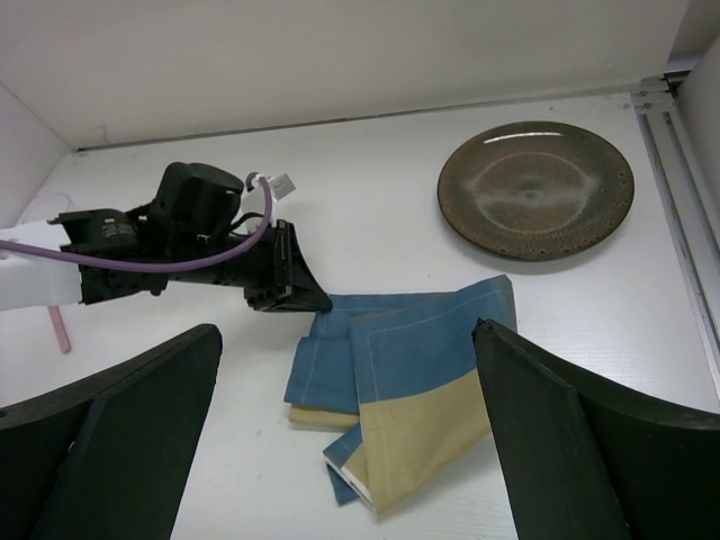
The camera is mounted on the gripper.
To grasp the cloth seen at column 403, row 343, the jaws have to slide right.
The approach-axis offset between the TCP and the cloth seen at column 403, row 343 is 17.9 cm.
